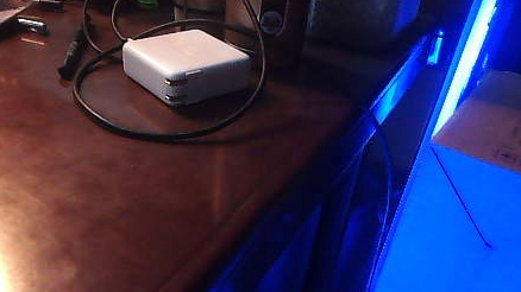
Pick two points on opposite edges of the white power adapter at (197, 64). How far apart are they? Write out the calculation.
Real size ≈ 9.5 cm
Edges: (131, 77), (247, 56)
Size in the image = √((247 - 131)² + (77 - 56)²) = 118 px
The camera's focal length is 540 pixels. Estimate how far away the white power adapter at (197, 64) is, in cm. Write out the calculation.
Distance from the camera = focal length · real size / size in the image = 540 · 9.5 / 118 = 43.5 cm
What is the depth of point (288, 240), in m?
0.366
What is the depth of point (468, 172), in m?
0.325
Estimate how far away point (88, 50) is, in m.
0.492
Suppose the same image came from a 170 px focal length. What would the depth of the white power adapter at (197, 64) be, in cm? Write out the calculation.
Distance from the camera = focal length · real size / size in the image = 170 · 9.5 / 118 = 13.7 cm
